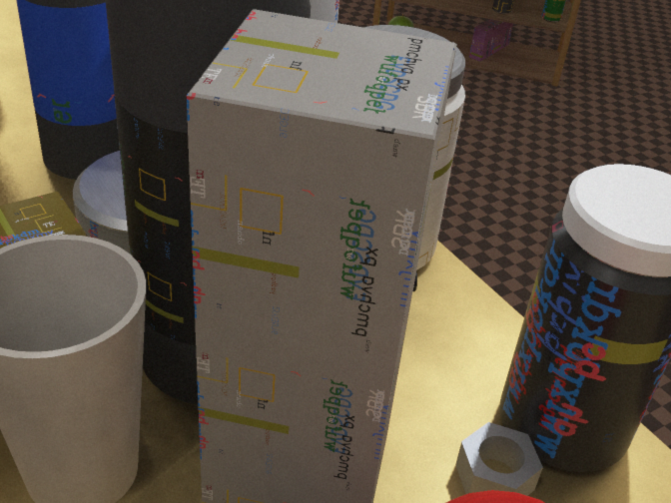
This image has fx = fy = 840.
How far off is the box at pixel [307, 250] from whoever took this picture (cm)?
=> about 25.4 cm
How far off is the cup at pixel [63, 391] from whoever took this picture (cm)?
=> about 29.3 cm
How far off is the nut at pixel [501, 450] from whoever took this picture (cm)?
=> about 38.4 cm
How far off is point [663, 157] from whoever took this picture (cm)?
=> about 202.3 cm
